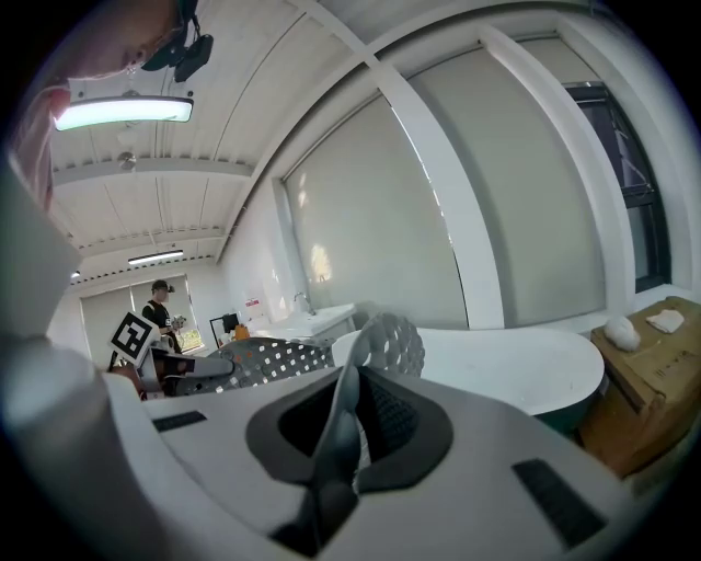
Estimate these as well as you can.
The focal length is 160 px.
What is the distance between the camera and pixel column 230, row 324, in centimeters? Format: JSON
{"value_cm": 374}

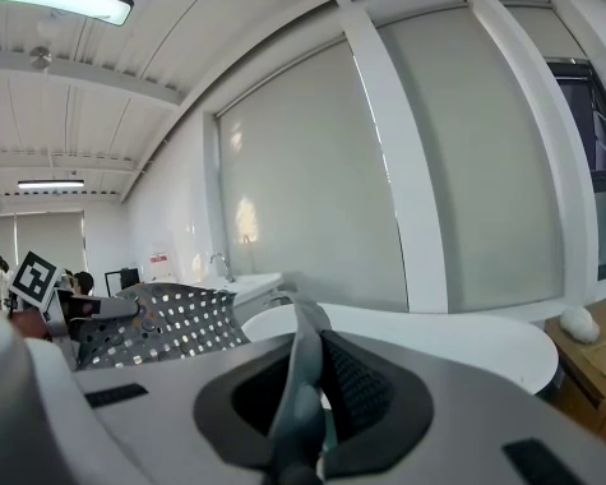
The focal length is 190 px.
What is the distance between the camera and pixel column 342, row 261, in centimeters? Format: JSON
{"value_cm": 127}

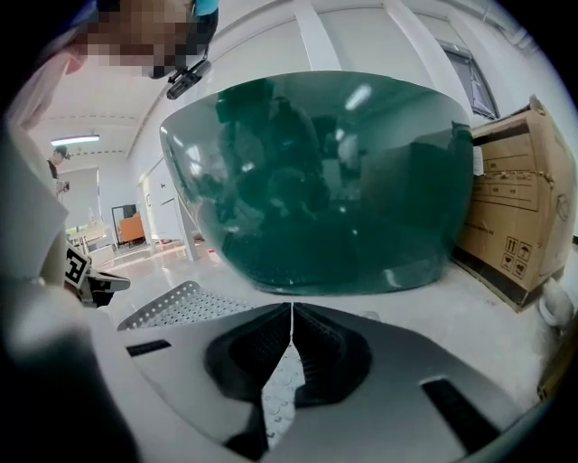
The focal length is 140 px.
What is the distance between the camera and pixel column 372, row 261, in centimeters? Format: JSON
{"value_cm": 30}

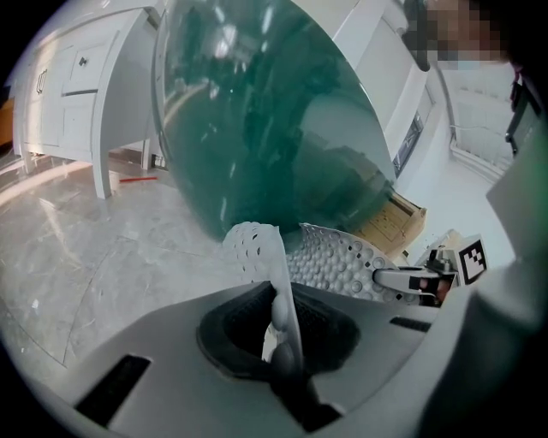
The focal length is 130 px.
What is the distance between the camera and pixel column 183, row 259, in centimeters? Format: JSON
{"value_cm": 33}

